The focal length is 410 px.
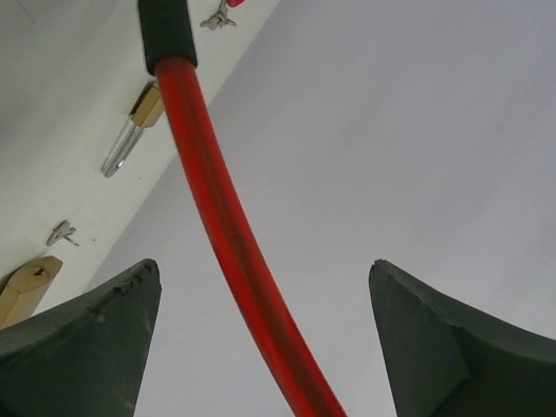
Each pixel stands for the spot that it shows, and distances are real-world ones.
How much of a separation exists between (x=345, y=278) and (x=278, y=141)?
0.726 ft

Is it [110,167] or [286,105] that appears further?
[286,105]

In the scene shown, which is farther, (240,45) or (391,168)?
(391,168)

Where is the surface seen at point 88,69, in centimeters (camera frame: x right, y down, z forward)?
(-7.8, -5.7, 16.8)

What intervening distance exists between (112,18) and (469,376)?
0.554 ft

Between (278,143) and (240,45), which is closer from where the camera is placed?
(240,45)

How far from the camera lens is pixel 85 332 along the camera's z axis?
8.7cm

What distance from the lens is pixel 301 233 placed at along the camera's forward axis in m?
0.594

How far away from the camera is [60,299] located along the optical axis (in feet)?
1.371

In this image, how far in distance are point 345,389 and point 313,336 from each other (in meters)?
0.102

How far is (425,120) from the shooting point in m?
0.594

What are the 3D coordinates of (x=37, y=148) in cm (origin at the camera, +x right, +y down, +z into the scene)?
(-10.0, -2.5, 16.9)

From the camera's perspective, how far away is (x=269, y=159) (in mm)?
577

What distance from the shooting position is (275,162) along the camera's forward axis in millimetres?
578

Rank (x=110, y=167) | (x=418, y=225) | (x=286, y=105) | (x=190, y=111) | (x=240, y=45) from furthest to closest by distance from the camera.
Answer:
(x=418, y=225) > (x=286, y=105) > (x=240, y=45) > (x=110, y=167) > (x=190, y=111)

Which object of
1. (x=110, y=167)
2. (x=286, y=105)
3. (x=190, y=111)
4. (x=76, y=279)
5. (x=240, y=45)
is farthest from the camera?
(x=286, y=105)

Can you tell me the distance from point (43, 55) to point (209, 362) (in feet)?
1.789

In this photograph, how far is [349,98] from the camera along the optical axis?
0.579 metres

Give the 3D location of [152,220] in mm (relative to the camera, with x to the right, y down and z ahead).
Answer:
(-174, 16, 569)

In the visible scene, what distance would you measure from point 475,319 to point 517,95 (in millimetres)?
626

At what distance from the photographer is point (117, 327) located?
0.105 meters

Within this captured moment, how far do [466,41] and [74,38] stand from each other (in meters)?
0.584

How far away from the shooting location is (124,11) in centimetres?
16.5
